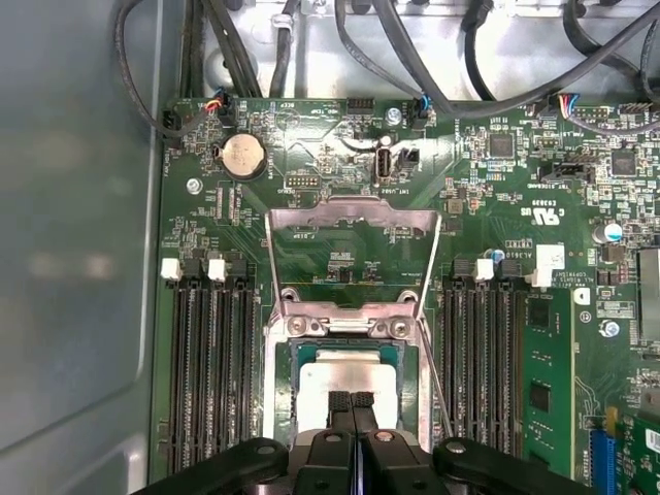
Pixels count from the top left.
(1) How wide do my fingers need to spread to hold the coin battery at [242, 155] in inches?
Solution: 0.9 in.
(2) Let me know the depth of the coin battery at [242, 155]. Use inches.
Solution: 7.5 in.
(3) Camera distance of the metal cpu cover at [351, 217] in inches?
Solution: 7.5 in.
